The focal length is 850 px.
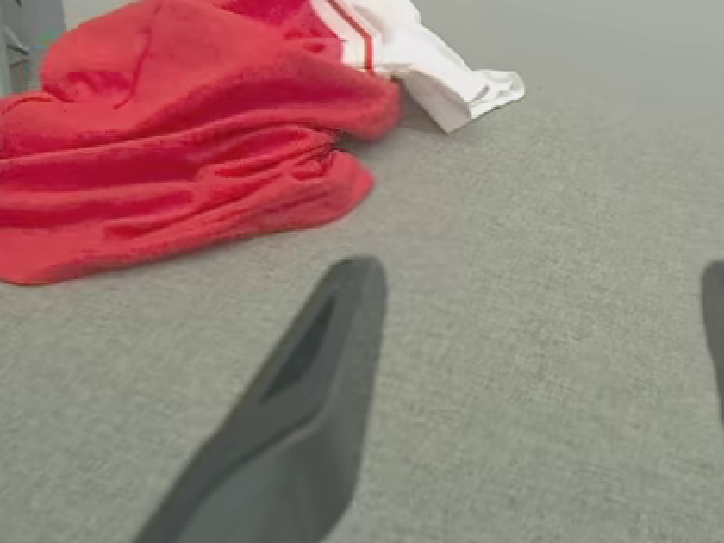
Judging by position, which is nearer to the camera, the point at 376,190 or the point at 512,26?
the point at 376,190

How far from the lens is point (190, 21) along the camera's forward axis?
1.175ft

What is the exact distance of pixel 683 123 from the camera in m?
0.440

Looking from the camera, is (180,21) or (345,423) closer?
(345,423)

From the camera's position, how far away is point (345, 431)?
88 millimetres

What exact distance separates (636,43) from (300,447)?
2.352ft

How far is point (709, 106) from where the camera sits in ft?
2.342

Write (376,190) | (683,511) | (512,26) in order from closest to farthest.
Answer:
(683,511)
(376,190)
(512,26)

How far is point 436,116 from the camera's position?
1.350ft

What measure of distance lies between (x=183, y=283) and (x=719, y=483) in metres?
0.188

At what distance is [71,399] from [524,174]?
0.661 ft

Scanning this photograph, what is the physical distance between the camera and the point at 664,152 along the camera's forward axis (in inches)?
15.94

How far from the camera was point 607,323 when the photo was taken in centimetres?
28.5

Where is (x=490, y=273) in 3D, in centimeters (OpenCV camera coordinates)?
(4.7, 0.1, 30.9)

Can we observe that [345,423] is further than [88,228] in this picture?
No

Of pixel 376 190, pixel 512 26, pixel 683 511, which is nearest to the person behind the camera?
pixel 683 511

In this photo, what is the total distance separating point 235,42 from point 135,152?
58mm

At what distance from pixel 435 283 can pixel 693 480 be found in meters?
0.115

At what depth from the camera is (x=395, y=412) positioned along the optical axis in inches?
10.05

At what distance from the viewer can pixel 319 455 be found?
0.272ft

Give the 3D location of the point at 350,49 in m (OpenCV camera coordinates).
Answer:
(-0.005, -0.104, 0.401)

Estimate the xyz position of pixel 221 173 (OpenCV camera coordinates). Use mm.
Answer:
(-51, -37, 337)

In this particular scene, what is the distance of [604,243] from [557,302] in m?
0.046
